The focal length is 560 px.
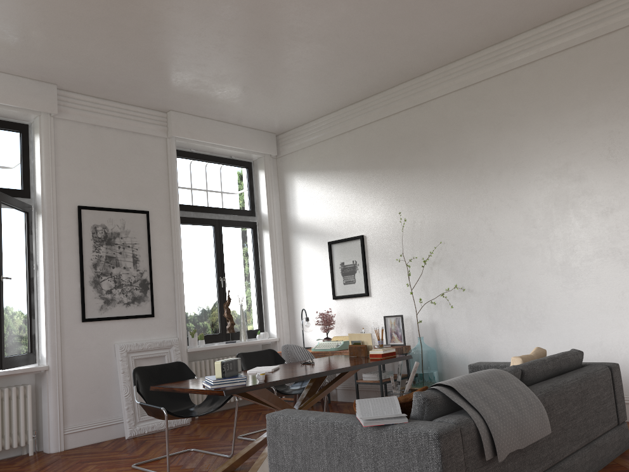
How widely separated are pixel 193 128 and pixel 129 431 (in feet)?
12.8

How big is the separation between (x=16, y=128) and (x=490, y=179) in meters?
5.32

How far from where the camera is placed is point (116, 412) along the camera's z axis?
6.36m

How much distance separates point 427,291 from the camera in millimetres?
6754

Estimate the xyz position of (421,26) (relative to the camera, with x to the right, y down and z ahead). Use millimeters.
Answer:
(1082, -2108, 5717)

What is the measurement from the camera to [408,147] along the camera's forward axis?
23.1 feet

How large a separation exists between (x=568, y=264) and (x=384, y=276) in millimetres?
2304

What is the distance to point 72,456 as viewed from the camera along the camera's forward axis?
5.58 meters

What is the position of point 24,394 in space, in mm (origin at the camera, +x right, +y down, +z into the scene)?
(-3066, 1679, 5897)

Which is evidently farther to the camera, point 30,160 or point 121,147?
point 121,147

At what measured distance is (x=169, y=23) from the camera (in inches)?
207

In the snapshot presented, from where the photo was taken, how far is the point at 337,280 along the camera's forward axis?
25.5 ft

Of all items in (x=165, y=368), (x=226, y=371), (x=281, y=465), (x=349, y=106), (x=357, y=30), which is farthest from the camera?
(x=349, y=106)

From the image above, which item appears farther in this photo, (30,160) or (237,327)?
(237,327)

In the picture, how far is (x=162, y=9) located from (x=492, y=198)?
3.86 m

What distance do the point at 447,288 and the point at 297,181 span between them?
119 inches

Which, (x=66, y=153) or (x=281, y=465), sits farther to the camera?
(x=66, y=153)

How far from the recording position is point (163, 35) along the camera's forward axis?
5479 mm

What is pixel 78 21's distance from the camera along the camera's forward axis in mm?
5111

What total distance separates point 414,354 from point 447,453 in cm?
381

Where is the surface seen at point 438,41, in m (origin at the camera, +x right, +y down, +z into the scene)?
(1.33, -2.08, 6.08)

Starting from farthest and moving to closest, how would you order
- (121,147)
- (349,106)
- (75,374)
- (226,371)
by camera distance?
(349,106) > (121,147) > (75,374) > (226,371)

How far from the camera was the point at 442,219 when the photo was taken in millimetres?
6651
